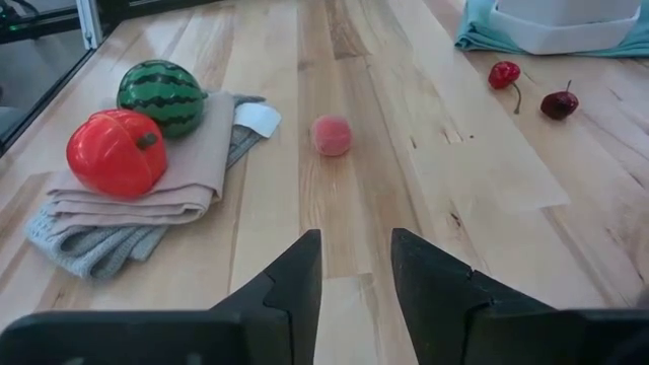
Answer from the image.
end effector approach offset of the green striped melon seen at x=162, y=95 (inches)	5.8
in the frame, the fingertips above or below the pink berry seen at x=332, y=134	below
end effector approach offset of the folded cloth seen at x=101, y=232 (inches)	3.9
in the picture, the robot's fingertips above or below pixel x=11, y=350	above
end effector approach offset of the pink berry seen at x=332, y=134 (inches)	6.0
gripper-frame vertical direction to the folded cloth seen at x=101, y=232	down
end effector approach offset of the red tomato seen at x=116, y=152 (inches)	4.0
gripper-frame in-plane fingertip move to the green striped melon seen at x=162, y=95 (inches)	left by 5.1 and up by 1.3
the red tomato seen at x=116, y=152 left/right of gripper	left
